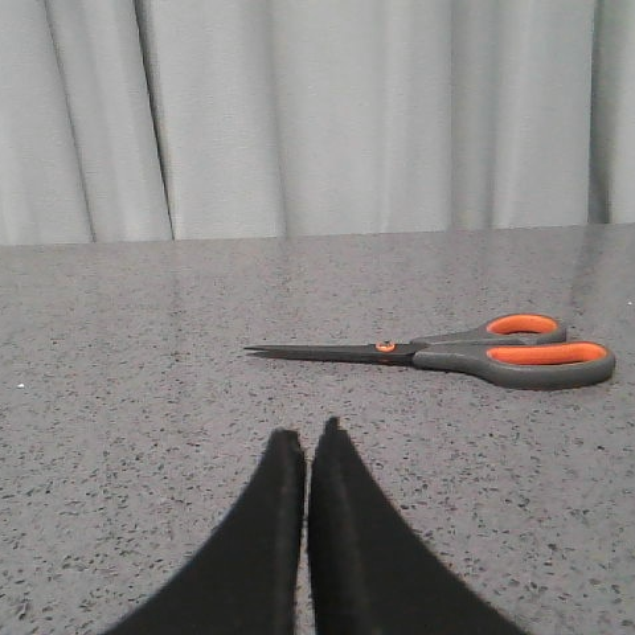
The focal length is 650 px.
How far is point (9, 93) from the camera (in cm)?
55.8
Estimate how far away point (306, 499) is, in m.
0.098
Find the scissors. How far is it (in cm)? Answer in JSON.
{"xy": [517, 349], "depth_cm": 35.9}
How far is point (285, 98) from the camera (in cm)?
59.8
